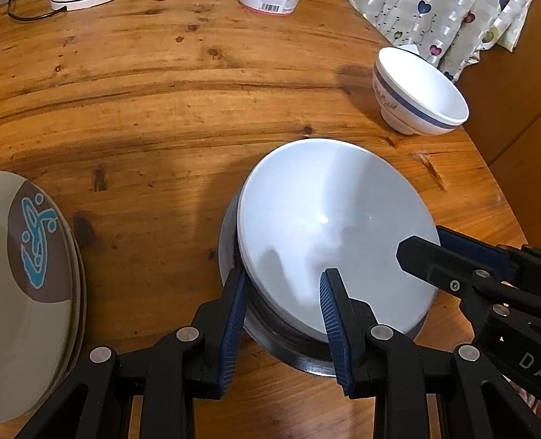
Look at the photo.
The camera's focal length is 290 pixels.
Guess how far the surface at <173, 295> is from the lens. In inches, please.

6.3 inches

Give me the range from the camera to the surface at <194, 44>. In inches, please.

10.8 inches

What's the depth to the surface at <156, 334>, in inches?

5.8 inches

Along the viewing direction, how far away is the surface at <408, 215>, in inches?

6.4 inches

